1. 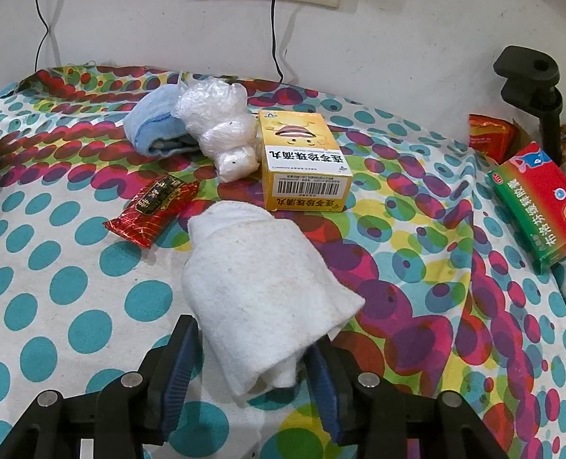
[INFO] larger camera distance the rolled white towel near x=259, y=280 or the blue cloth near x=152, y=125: the blue cloth
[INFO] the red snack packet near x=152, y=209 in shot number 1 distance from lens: 15 centimeters
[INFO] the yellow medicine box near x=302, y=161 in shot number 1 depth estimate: 17 centimeters
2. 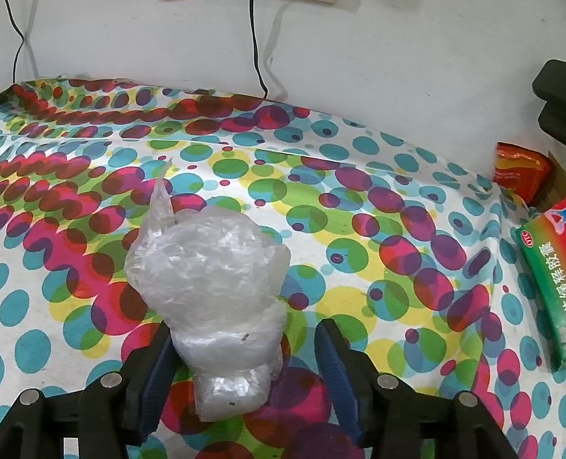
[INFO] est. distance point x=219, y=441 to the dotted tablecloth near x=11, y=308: 14 centimeters
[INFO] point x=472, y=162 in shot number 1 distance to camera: 25 centimeters
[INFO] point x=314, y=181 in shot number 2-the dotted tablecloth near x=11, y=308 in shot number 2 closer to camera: the dotted tablecloth near x=11, y=308 in shot number 2
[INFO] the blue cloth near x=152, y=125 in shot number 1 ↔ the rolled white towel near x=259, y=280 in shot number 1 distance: 15 centimeters
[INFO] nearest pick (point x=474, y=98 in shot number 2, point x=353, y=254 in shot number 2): point x=353, y=254 in shot number 2
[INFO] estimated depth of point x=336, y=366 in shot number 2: 9 centimeters
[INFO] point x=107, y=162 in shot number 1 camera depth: 20 centimeters
